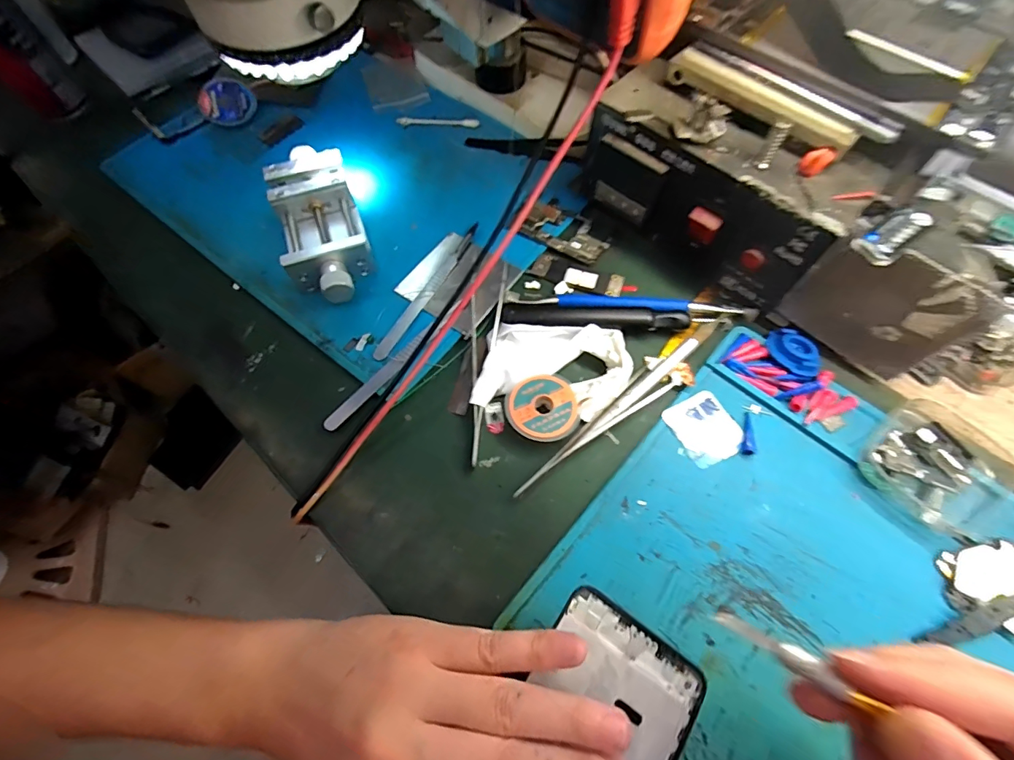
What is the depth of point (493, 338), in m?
0.29
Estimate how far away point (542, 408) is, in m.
0.28
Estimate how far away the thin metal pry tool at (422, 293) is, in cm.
32.3
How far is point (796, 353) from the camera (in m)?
0.29
